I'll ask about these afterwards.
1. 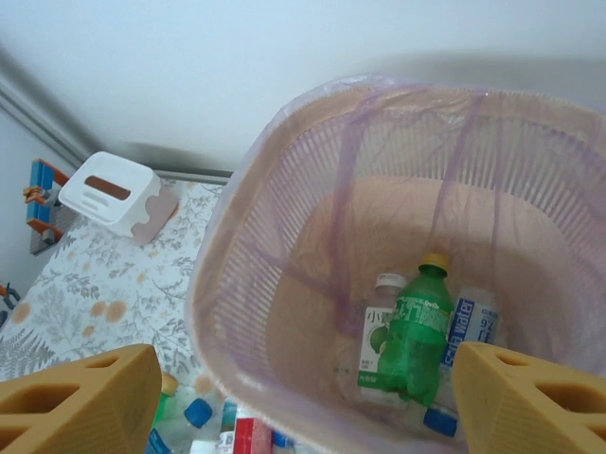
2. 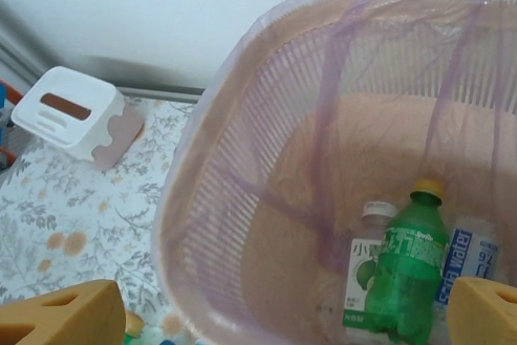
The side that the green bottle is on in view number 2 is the right.
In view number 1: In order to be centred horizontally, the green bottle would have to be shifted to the left.
